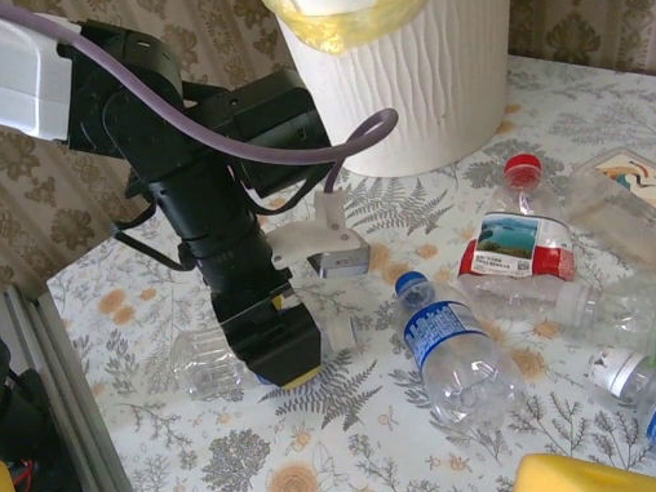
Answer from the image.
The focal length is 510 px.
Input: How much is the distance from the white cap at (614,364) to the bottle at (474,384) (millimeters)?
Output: around 88 mm
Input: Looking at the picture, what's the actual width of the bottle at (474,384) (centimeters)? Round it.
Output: around 5 cm
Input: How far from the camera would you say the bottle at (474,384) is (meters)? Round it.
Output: around 0.33 m
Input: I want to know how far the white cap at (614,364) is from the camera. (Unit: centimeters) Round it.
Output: around 32 cm
